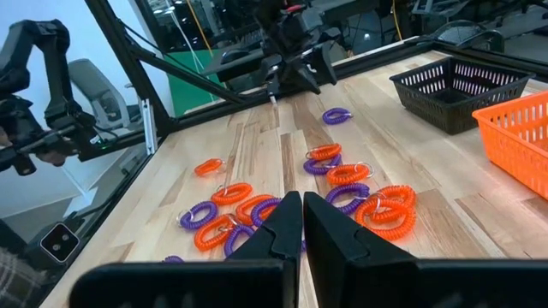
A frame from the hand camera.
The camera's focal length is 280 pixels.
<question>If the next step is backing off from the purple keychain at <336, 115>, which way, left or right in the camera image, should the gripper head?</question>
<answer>left</answer>
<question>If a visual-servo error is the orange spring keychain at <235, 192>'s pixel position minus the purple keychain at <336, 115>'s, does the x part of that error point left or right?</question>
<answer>left</answer>
